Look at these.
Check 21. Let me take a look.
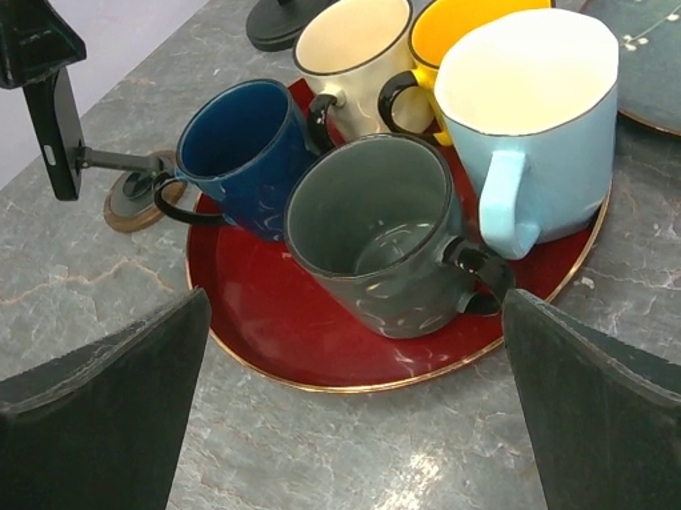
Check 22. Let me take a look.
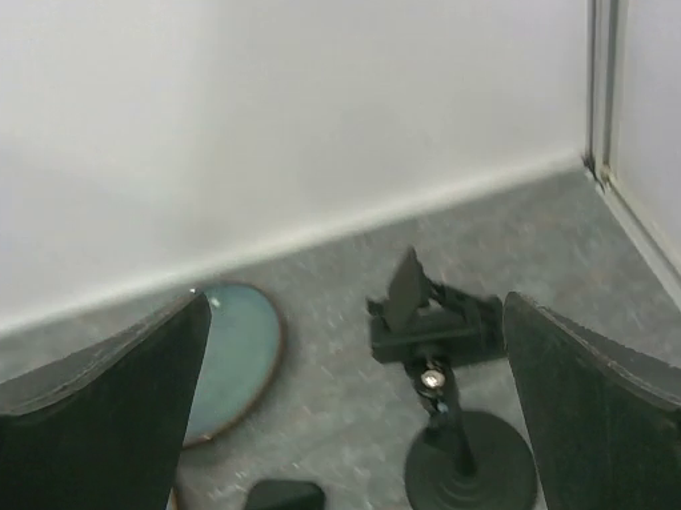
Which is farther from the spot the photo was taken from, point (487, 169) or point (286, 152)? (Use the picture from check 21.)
point (286, 152)
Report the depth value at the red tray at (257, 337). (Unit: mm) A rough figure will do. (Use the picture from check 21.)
approximately 353 mm
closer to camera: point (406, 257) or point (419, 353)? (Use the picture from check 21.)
point (406, 257)
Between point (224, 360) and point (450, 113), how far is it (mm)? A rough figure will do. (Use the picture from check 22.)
approximately 397 mm
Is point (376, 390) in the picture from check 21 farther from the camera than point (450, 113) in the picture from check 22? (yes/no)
no
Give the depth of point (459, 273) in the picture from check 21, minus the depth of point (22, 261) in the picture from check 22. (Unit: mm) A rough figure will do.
-467 mm
